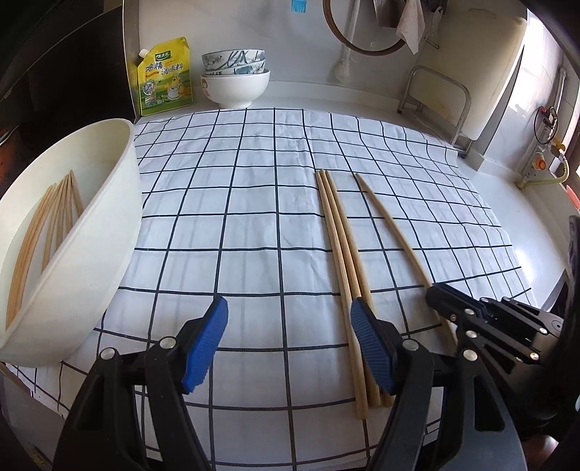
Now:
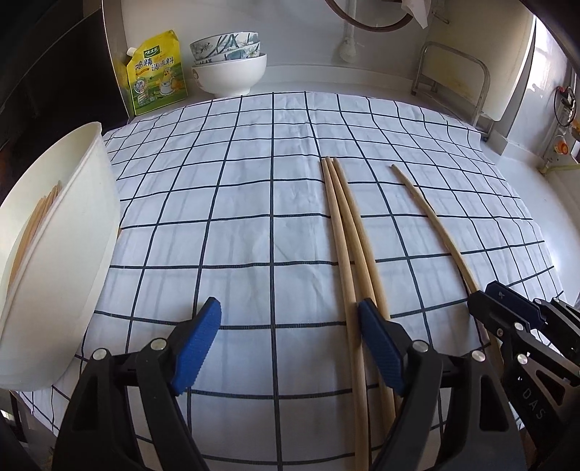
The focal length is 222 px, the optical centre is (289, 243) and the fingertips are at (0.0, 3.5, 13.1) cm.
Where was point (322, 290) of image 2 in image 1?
[318, 269]
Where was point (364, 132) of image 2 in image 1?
[352, 149]
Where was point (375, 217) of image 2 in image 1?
[358, 218]
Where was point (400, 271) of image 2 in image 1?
[377, 259]
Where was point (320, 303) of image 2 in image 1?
[317, 278]
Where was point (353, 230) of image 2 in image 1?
[341, 229]
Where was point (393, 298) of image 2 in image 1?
[372, 278]
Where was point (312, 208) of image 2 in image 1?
[309, 208]
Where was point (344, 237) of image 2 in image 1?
[336, 233]
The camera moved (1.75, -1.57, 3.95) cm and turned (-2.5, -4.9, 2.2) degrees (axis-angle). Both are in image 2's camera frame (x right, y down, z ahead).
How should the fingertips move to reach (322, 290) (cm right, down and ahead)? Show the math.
Match in image 1: (318, 269)
Lens distortion: small
Corrected for the turn = (318, 269) rotated by (2.5, 4.9, -2.2) degrees = (338, 258)
Parallax in y = 258 - 290 = -32 px
Pixels from centre = 258 - 243 = 15 px
Depth = (focal length × move down - pixels from centre × move ahead) / parallax = (222 × (-1.57) - 15 × 3.95) / (-32) = (-348.54 - 59.25) / (-32) = -407.79 / (-32) = 12.7 cm
Right of the camera = (x - centre x) × depth / focal length = (322 - 289) × 12.7 / 222 = 1.9 cm
Down from the camera = (y - centre y) × depth / focal length = (290 - 243) × 12.7 / 222 = 2.7 cm
Offset = (right, down, depth) - fingertips = (1.9, 2.7, 12.7) - (0.0, 3.5, 13.1) = (1.9, -0.8, -0.4) cm
Is that point where the fingertips would close? yes
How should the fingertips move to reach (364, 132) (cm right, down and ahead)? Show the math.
Match in image 1: (352, 149)
Lens distortion: too large to triangulate
Depth by eye ≈ 23.9 cm
Right of the camera ≈ 9.3 cm
Down from the camera ≈ -13.6 cm
Offset = (right, down, depth) - fingertips = (9.3, -13.6, 23.9) - (0.0, 3.5, 13.1) = (9.3, -17.1, 10.8) cm
Is that point where the fingertips would close? no
